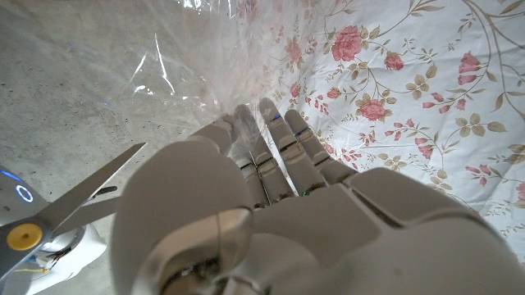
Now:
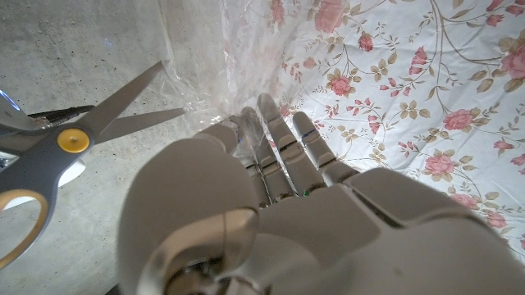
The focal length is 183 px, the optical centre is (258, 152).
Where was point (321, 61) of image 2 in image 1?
[346, 90]
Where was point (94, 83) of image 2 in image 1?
[143, 141]
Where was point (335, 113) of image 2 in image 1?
[372, 140]
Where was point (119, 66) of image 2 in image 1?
[162, 124]
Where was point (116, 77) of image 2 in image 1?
[160, 133]
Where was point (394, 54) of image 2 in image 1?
[432, 67]
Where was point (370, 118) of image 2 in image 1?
[418, 141]
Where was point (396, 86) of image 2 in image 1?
[444, 101]
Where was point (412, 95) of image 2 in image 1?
[470, 108]
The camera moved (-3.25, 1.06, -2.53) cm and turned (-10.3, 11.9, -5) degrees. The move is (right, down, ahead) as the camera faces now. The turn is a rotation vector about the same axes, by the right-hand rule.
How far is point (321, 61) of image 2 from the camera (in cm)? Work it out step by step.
Match in image 1: (346, 90)
Lens distortion: small, but non-square pixels can throw off triangulation
Depth by eye ~ 58.5 cm
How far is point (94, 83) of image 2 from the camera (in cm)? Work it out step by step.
Match in image 1: (143, 141)
Lens distortion: small, but non-square pixels can throw off triangulation
Depth by eye ~ 66.9 cm
